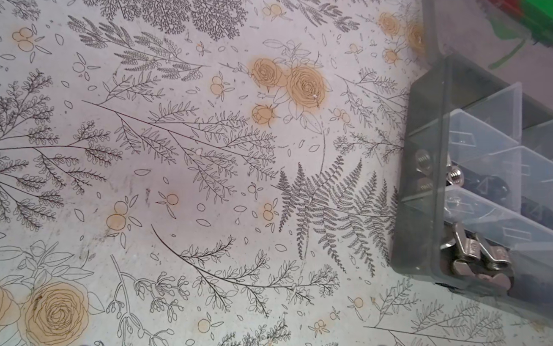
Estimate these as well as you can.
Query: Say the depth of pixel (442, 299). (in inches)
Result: 11.4 in
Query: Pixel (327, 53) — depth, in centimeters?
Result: 30.9 cm
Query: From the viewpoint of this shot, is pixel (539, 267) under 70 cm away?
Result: yes
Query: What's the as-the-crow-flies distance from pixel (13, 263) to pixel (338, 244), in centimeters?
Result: 24.3 cm
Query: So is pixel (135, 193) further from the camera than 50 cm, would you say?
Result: no
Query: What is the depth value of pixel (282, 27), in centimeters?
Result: 29.4 cm
